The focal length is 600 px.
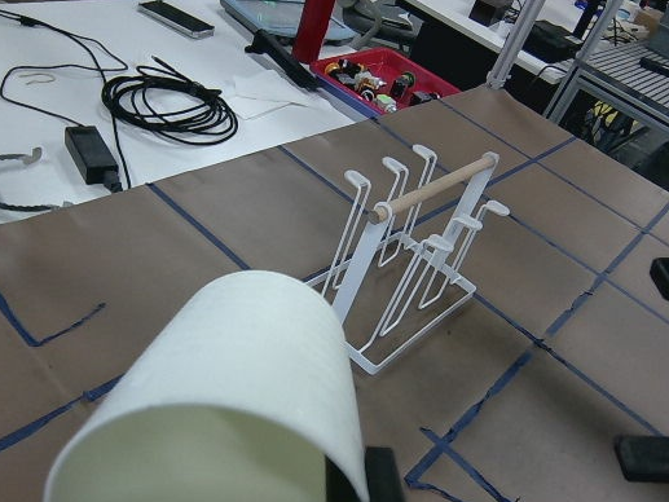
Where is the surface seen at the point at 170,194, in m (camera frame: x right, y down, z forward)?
(-0.209, -0.071, 0.760)

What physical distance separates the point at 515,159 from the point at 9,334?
0.92 m

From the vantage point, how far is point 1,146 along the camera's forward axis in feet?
2.80

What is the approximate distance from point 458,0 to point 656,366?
1791 millimetres

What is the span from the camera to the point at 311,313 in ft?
0.63

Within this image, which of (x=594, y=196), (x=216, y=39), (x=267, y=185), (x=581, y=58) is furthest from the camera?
(x=581, y=58)

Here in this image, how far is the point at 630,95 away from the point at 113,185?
1.56m

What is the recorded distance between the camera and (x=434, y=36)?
2.15 meters

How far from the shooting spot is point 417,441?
0.58m

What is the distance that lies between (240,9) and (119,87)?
19.82 inches

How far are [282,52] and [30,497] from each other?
1.08m

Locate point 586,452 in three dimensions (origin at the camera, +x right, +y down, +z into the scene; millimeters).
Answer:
(269, 215, 640)

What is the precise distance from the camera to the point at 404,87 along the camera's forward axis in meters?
1.37

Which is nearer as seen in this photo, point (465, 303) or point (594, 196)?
point (465, 303)

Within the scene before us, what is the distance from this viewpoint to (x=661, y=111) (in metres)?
1.75

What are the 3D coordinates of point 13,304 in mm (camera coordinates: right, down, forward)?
(-305, 51, 562)

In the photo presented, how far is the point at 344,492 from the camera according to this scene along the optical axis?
0.431 feet

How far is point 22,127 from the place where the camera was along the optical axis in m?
0.90

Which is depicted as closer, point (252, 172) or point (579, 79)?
point (252, 172)

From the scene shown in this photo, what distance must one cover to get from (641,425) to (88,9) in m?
1.27

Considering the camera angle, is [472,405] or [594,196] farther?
[594,196]

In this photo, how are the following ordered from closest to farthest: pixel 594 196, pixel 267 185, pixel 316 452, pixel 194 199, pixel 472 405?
pixel 316 452 → pixel 472 405 → pixel 194 199 → pixel 267 185 → pixel 594 196

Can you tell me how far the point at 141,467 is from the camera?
174 mm
